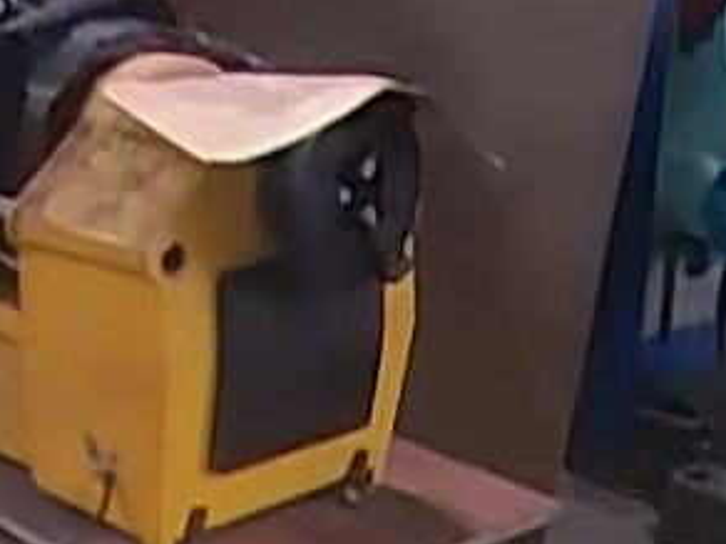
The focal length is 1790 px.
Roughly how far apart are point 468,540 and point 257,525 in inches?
7.71

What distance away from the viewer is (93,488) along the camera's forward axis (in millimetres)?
1552

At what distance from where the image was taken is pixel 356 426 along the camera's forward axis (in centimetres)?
165.6

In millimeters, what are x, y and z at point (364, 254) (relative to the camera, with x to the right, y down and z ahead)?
(1, -15, 1536)

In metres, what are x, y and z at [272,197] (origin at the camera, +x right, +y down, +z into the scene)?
(-0.077, -0.063, 1.517)

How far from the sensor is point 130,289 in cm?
144.4

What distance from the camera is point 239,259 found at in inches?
60.98

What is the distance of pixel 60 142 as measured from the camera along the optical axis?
5.125 ft

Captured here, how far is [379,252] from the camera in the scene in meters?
1.537

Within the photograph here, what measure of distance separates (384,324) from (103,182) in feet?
0.895

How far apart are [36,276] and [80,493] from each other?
196mm

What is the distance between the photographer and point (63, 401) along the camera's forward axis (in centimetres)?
153.9

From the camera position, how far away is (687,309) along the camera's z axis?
2024 mm

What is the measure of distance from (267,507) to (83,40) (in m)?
0.458

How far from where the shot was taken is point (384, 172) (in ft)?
5.039

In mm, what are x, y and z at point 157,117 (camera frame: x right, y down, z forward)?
(-171, -128, 1495)
